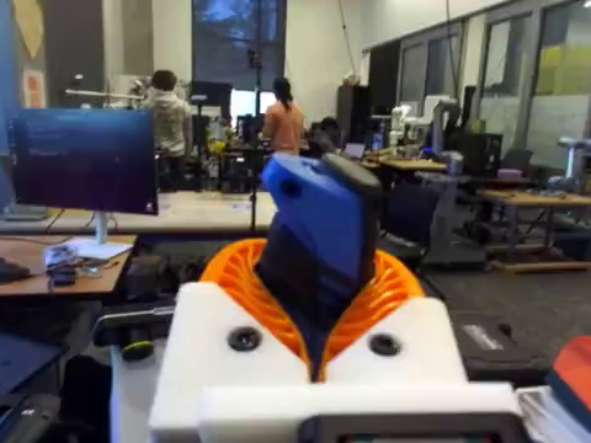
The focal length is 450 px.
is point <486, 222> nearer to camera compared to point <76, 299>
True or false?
false
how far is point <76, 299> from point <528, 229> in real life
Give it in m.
4.76 m
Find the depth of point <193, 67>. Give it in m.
6.36 m
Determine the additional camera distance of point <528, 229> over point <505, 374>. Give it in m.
4.14 m
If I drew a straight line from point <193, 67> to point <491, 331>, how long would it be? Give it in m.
6.27 m
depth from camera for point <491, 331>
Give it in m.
0.84 m
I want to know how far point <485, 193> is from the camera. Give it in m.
4.32 m
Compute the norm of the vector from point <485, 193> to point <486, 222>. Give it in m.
0.56 m
